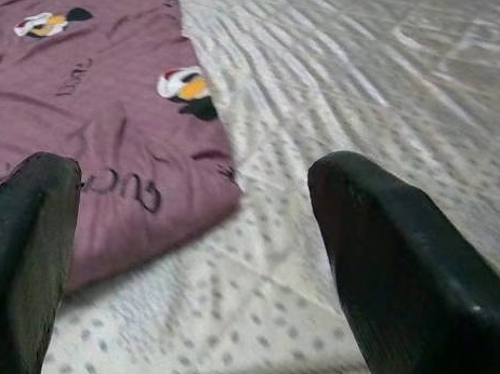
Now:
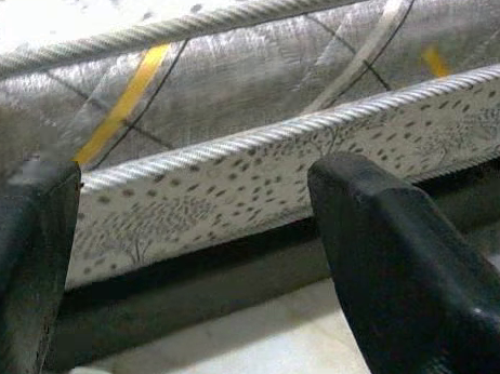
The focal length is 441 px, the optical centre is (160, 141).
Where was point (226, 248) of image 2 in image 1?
out of view
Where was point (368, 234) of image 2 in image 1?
on the gripper
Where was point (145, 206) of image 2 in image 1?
out of view
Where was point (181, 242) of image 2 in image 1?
out of view
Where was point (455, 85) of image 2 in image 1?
out of view
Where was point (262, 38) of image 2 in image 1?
out of view
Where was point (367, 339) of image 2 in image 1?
on the gripper
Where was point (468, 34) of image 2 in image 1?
out of view
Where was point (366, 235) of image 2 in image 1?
on the gripper
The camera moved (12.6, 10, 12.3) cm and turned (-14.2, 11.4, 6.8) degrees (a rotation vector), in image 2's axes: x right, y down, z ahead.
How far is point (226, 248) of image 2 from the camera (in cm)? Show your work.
Same point in image 1: out of view, so can't triangulate
Depth ≈ 38.0 cm
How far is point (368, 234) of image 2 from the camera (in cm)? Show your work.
Same point in image 1: it moves with the camera, so can't triangulate
Depth ≈ 7.4 cm
